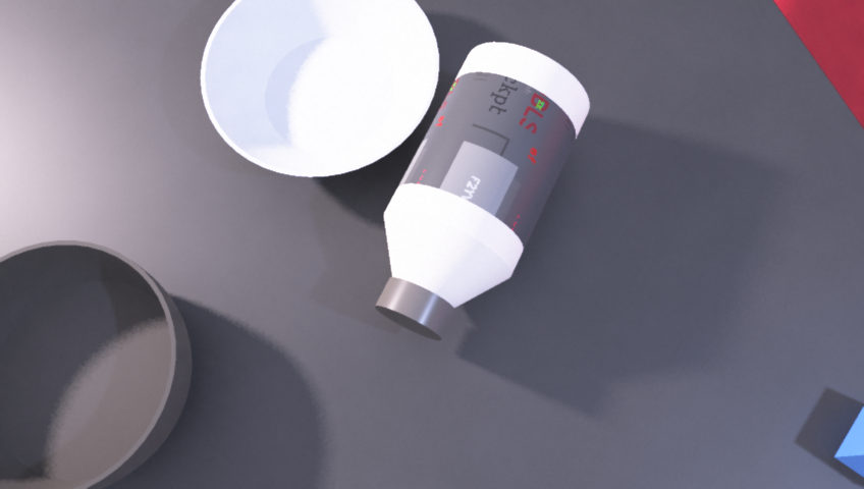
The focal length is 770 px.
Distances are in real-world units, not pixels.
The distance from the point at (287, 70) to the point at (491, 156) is 13.1 centimeters.
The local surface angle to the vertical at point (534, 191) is 33 deg.
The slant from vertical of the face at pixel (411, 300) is 87 deg.
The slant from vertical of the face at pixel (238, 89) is 41 deg.
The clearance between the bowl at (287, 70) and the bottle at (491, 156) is 0.6 centimeters.
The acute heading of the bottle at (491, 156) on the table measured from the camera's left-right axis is 64 deg.
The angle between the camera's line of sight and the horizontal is 72 deg.
